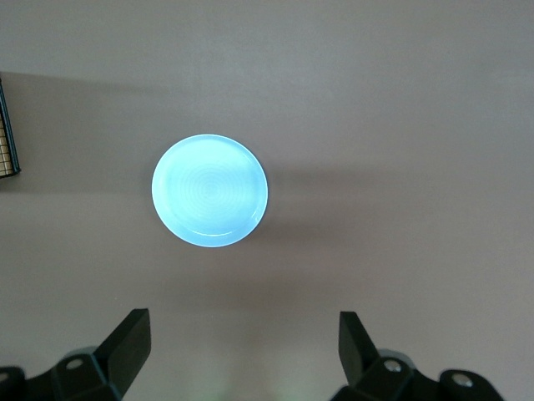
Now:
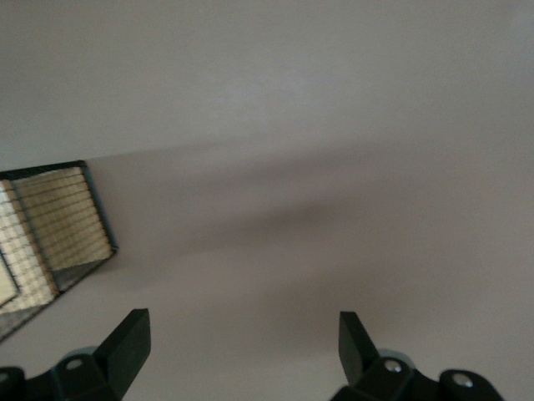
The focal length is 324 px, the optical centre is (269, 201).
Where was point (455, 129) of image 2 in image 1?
[365, 132]
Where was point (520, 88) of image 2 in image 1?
[427, 109]
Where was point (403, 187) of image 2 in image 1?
[307, 175]
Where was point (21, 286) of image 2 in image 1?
out of view
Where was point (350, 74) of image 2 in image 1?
[279, 55]
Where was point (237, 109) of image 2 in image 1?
[165, 61]
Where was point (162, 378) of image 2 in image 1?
[42, 310]
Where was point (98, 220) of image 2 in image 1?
[2, 136]
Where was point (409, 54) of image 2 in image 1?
[336, 51]
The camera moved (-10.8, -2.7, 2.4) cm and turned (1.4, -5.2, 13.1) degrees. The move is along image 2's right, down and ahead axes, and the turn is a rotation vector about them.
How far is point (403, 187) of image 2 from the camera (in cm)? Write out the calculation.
Same point in image 1: (307, 175)
Lens distortion: small
Without the rotation = (307, 175) rotated by (-1.4, 5.2, -13.1) degrees = (331, 171)
Disparity in x = 331 - 403 = -72 px
Pixels from centre = 331 - 269 = 62 px
Depth = (focal length * move right - pixels from centre * move ahead) / disparity = (324 * (-10.8) - 62 * 2.4) / (-72) = (-3499.2 - 148.8) / (-72) = -3648 / (-72) = 50.7 cm
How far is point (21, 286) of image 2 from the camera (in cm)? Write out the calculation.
Same point in image 1: out of view, so can't triangulate
Depth ~ 37.6 cm
